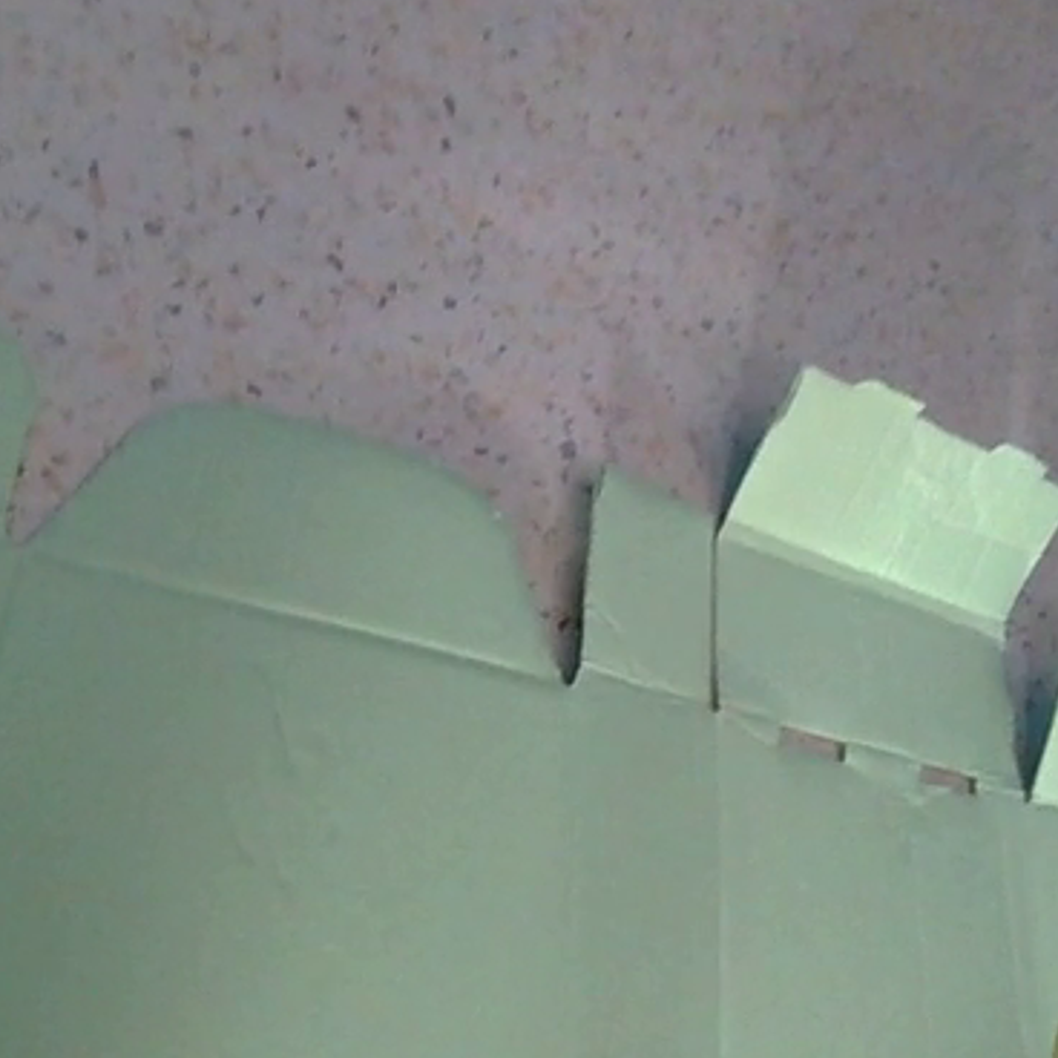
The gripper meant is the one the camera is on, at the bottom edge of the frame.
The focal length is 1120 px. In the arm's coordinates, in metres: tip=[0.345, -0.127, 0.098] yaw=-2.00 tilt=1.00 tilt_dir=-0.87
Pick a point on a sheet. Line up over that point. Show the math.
Sheet: pixel (346, 863)
Where the gripper would land: (178, 1032)
Offset right in the picture ≈ 0.025 m
Offset up in the picture ≈ 0.026 m
Picture right, in the arm's axes = (cos(yaw), sin(yaw)) = (cos(-2.00), sin(-2.00)) = (-0.416, -0.909)
Picture up, in the arm's axes = (-sin(yaw), cos(yaw)) = (0.909, -0.416)
Move = offset right · picture right + offset up · picture up = 0.025 · (-0.416, -0.909) + 0.026 · (0.909, -0.416) = (0.013, -0.034) m
New position = tip + move = (0.345, -0.127) + (0.013, -0.034) = (0.358, -0.161) m
Length of the move = √(0.013² + (-0.034)²) = 0.036 m
Lined up to begin with (within 0.02 m)? 0.036 ≥ 0.02, so no
